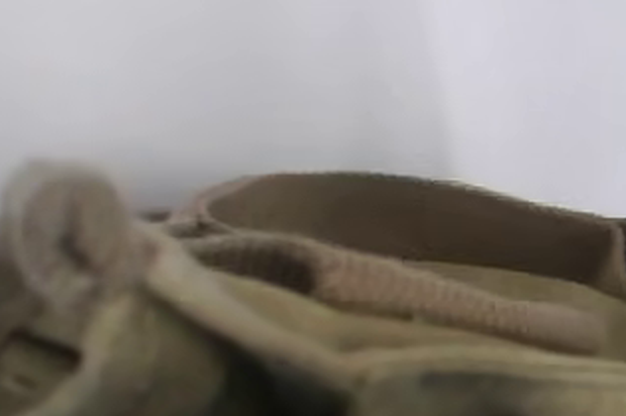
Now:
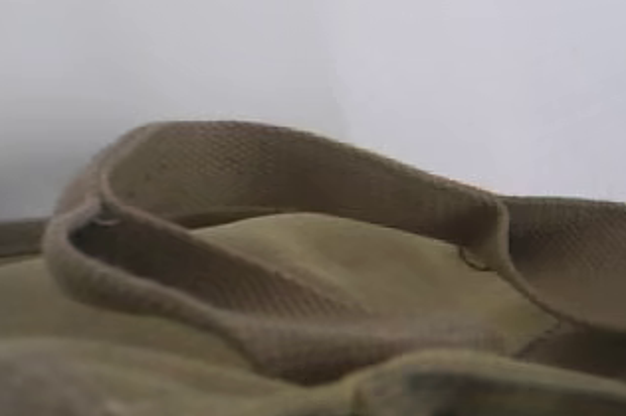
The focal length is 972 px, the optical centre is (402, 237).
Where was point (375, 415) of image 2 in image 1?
moved
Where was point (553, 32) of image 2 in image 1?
out of view
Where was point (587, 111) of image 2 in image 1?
out of view
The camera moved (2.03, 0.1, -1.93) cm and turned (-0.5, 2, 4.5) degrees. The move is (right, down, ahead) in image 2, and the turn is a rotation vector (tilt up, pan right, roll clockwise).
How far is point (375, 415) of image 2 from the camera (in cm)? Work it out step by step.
Same point in image 1: it moved, so can't triangulate
Depth ≈ 10.5 cm
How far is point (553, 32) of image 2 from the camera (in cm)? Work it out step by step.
Same point in image 1: out of view, so can't triangulate
Depth ≈ 45.8 cm
